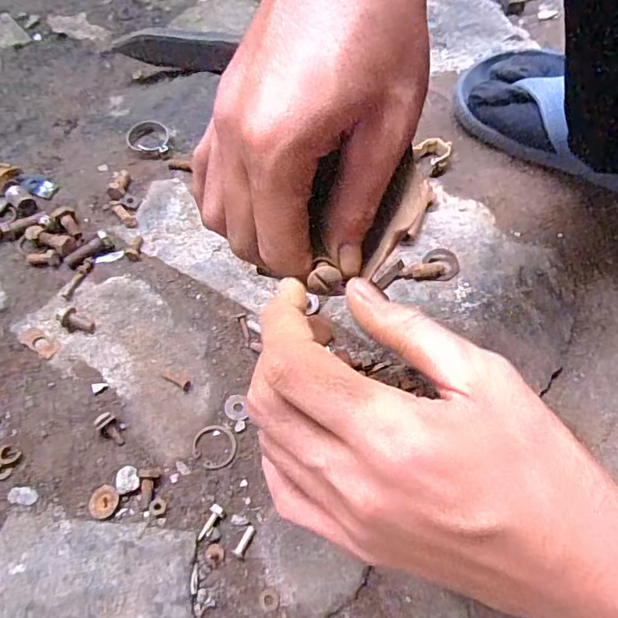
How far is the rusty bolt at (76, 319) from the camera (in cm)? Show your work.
Endpoints: (63, 311), (93, 333)
Actual size: about 2.7 cm
Apparent size = sqrt((93 - 63)^2 + (333 - 311)^2) = 37 px
Focal length: about 500 px
Depth = focal length * actual size / apparent size = 500 * 2.7 / 37 = 36.5 cm
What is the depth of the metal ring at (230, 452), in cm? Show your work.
Endpoints: (214, 425), (214, 470)
Actual size: about 3.0 cm
Apparent size = 470 - 425 = 45 px
Depth = focal length * actual size / apparent size = 500 * 3.0 / 45 = 33.3 cm
